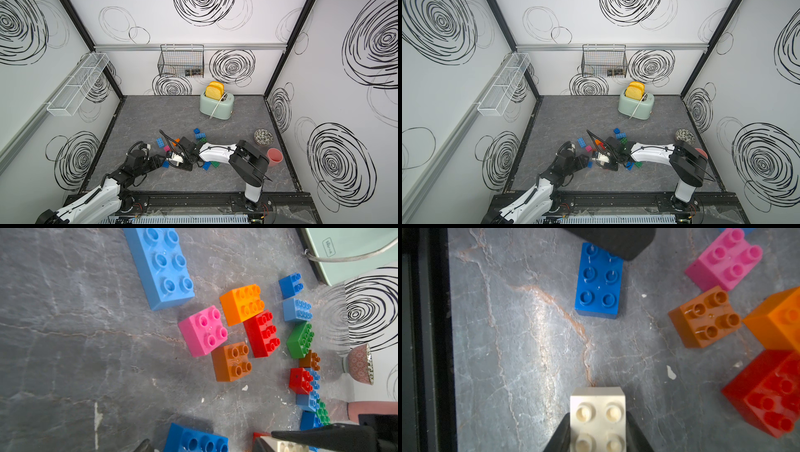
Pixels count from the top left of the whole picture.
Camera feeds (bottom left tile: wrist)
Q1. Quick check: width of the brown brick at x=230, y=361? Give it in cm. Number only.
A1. 3.6

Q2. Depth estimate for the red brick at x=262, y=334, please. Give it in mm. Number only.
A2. 184

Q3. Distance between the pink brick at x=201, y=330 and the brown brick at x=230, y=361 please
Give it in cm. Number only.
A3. 4.0

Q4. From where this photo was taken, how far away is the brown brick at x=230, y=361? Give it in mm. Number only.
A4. 144

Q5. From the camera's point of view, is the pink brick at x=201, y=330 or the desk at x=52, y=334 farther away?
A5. pink brick

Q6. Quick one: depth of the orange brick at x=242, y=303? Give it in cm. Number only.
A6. 16.3

